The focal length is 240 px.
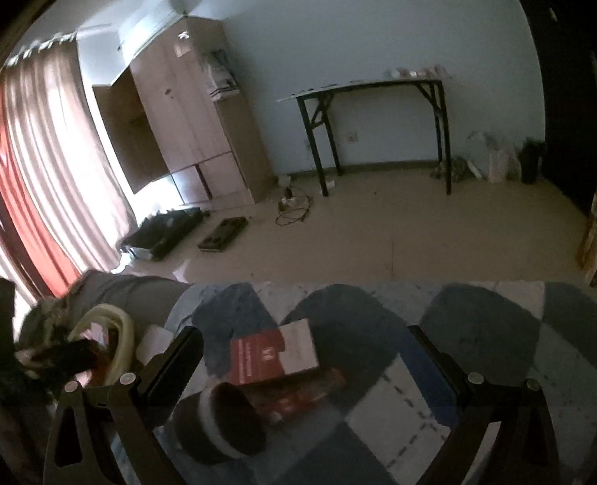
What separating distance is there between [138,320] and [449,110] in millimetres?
1969

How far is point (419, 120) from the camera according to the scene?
1437 mm

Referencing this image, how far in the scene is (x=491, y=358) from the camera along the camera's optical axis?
0.152m

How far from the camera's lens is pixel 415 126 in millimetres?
1479

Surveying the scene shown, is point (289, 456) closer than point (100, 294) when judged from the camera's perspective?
Yes

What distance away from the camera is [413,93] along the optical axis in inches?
52.22

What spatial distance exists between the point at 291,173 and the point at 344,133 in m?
0.595

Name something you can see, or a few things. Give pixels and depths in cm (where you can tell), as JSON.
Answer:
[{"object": "black-legged table", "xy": [374, 84], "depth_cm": 111.1}, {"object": "dark red box", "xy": [298, 397]}, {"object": "white band", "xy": [210, 418]}]

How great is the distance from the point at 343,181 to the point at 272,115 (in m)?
0.795

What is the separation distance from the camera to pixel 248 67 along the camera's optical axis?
60.35 inches

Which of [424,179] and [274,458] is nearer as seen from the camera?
[274,458]

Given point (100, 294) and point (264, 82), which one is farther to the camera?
point (264, 82)

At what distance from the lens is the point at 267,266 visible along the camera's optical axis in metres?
1.198

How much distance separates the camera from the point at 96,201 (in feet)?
5.309

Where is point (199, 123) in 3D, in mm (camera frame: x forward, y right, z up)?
(1538, -723, 891)

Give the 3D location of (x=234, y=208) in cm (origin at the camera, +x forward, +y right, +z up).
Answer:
(194.8, -52.7, 28.6)

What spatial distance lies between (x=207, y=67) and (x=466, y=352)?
6.104ft

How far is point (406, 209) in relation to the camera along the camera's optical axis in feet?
4.224
